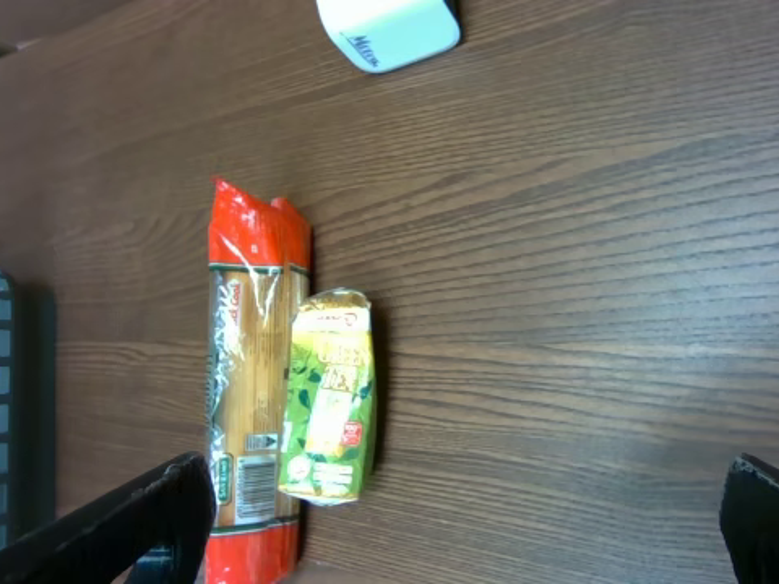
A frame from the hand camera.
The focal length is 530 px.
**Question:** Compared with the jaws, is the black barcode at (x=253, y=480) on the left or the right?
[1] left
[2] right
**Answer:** 1

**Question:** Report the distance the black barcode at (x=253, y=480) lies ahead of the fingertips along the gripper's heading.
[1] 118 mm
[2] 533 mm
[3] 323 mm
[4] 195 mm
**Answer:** 4

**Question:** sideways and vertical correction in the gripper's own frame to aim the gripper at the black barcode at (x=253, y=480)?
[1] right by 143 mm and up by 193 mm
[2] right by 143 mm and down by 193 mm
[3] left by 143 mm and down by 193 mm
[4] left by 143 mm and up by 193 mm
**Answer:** 3

